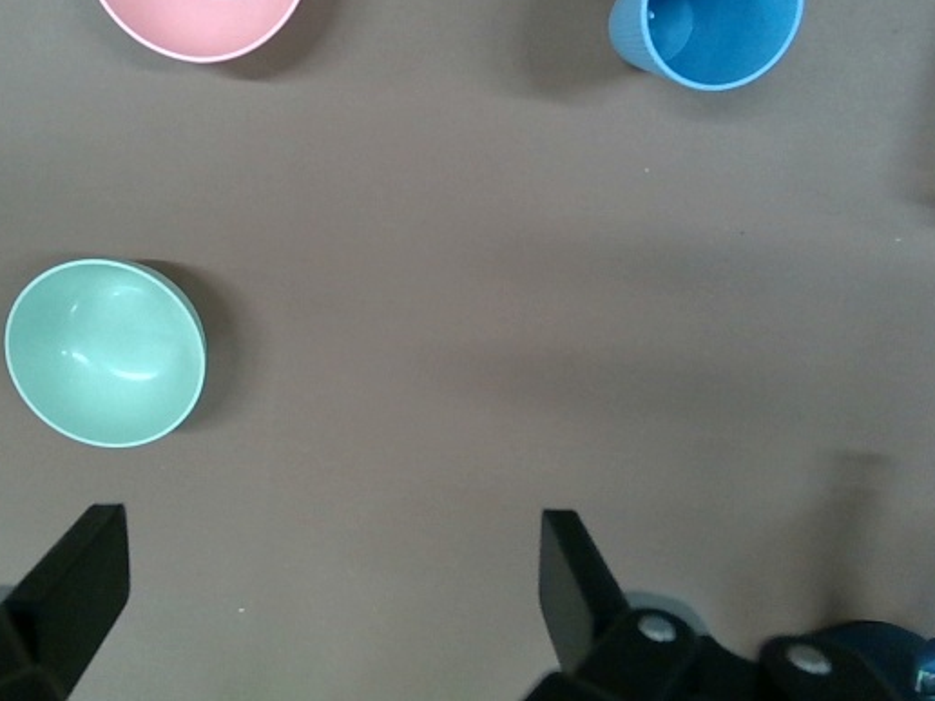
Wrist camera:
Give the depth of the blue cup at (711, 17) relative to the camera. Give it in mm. 434 millimeters
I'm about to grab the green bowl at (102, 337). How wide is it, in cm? 13.2 centimeters
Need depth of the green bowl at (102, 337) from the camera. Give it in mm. 516 millimeters
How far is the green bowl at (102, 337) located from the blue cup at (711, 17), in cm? 46.9 centimeters
